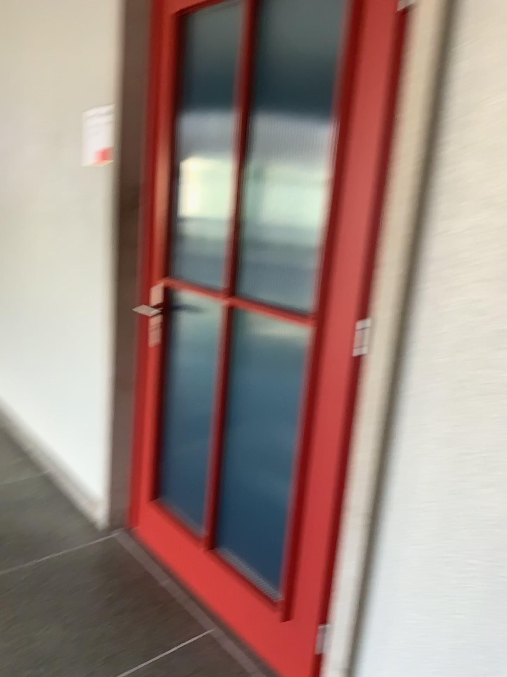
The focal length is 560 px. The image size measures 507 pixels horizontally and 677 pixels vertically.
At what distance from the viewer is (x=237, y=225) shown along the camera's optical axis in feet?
5.63

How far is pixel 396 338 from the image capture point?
1217 millimetres

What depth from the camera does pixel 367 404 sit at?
128 centimetres

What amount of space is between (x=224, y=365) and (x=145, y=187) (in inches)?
30.3

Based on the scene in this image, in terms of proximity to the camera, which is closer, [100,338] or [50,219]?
[100,338]

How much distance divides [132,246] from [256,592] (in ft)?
4.26

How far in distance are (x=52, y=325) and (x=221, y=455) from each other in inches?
53.5

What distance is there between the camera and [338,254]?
1431 mm

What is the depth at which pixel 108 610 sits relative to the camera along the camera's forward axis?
1.93 m

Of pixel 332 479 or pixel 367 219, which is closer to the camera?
pixel 367 219

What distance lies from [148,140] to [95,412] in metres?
1.19

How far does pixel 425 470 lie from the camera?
1.23 m

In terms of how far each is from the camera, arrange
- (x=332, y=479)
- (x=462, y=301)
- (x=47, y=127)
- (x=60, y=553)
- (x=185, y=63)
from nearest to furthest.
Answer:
(x=462, y=301)
(x=332, y=479)
(x=185, y=63)
(x=60, y=553)
(x=47, y=127)

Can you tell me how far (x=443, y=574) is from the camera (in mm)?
1211

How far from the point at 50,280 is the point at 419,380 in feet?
6.98

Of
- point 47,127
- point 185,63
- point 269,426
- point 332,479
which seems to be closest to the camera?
point 332,479

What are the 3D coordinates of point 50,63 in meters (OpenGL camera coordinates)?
(-0.94, 1.25, -2.59)

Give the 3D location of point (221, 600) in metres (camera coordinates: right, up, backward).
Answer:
(-0.11, -0.92, -1.97)

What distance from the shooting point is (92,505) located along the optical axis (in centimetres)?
252

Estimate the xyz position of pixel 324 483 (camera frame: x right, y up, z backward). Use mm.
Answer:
(191, -400, -1532)

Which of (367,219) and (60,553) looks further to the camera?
(60,553)

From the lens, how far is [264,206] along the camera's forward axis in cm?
169

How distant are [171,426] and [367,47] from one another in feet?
5.46
